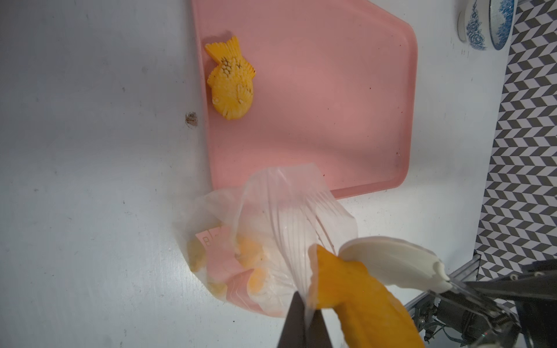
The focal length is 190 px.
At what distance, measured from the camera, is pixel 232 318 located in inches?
8.58

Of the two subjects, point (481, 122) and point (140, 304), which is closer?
point (140, 304)

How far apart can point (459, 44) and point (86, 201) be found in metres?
0.62

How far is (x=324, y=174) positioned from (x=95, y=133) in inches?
8.54

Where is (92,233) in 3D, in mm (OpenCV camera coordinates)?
(-153, 33, 147)

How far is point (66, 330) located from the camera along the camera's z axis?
0.481 feet

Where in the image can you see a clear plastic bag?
(287,211)

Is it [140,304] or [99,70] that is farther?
[140,304]

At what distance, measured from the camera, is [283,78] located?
0.21 metres

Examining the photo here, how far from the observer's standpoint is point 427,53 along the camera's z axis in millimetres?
340

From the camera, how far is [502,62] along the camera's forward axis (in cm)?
53.4

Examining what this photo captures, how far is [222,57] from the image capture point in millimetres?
167

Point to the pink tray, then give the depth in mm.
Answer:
(316, 105), 233 mm

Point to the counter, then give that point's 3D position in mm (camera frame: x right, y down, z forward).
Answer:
(90, 180), at (-150, -4, 143)

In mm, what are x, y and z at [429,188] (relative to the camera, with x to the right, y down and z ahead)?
(284, 4, 413)

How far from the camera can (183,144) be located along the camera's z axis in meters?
0.17

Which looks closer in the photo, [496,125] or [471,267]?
[496,125]

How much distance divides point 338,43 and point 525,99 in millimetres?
655

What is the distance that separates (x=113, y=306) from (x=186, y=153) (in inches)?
5.17

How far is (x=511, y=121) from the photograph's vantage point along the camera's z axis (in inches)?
22.09
